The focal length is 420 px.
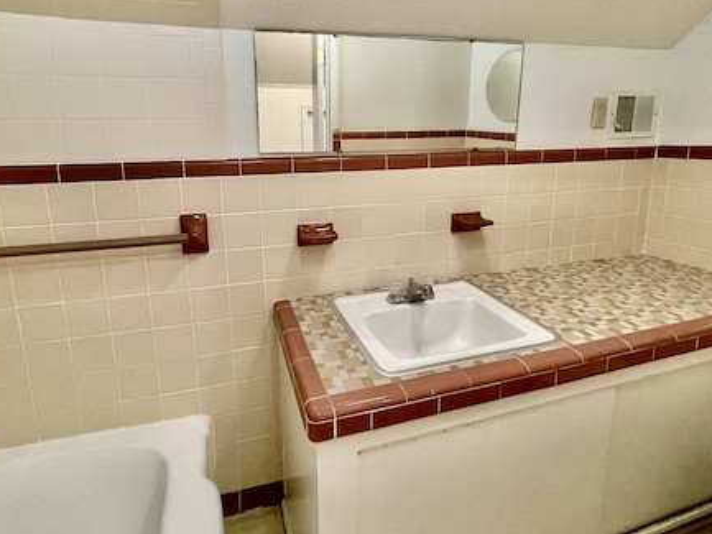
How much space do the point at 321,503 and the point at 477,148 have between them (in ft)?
3.85

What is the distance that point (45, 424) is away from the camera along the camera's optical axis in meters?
1.27

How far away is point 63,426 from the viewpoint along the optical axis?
1290 mm

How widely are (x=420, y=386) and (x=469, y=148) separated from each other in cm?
90

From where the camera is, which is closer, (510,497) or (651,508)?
(510,497)

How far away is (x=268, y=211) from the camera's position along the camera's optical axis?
1.28 m

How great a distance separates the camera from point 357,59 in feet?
4.24

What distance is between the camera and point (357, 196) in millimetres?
1356

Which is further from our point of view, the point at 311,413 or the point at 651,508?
the point at 651,508

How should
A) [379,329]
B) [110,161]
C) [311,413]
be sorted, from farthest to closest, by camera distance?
[379,329] → [110,161] → [311,413]

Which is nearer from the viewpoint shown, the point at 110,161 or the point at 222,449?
the point at 110,161

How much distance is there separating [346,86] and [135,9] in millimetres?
615

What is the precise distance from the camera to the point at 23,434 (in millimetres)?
1266

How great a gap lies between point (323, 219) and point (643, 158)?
4.45ft

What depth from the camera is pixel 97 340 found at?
1.24m

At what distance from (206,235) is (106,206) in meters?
0.27

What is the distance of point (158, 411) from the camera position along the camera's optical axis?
1.36 metres

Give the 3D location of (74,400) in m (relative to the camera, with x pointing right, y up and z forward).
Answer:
(-0.82, -0.38, 1.27)

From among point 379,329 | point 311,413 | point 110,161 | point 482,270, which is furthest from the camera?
point 482,270

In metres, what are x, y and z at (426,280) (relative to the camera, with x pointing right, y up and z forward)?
(0.23, -0.03, 1.44)

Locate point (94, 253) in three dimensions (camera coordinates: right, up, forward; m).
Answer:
(-0.73, 0.04, 1.17)

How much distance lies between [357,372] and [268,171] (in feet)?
2.07

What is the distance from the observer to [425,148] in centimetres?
145
